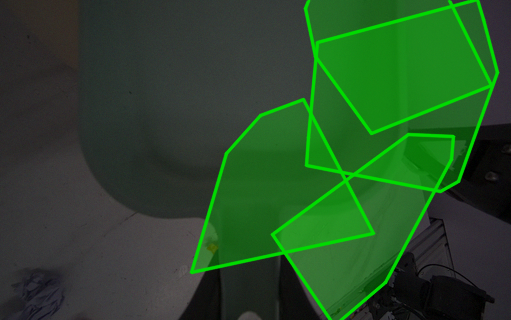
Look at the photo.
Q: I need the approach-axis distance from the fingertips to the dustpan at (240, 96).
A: About 1.4 inches.
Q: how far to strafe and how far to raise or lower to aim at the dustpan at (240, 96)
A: Correction is 0.2 inches to the left and 2.8 inches up.
